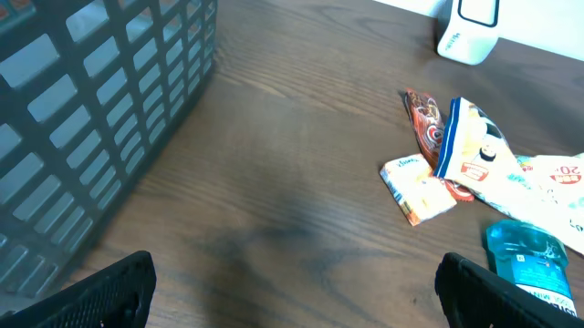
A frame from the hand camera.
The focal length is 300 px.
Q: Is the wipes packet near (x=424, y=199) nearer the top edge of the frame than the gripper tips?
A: Yes.
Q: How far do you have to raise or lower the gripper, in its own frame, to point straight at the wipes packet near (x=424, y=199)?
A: Move 10.5 centimetres down.
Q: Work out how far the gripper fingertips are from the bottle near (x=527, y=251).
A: Estimated at 33.1 centimetres.
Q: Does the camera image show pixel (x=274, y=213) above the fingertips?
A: Yes.
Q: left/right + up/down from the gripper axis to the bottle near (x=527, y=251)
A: Move the gripper 24.7 centimetres right and 14.5 centimetres down.
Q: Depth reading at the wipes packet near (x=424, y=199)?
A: That's 32.4 centimetres.
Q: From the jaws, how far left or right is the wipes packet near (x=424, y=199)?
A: 14.4 centimetres right, more or less.
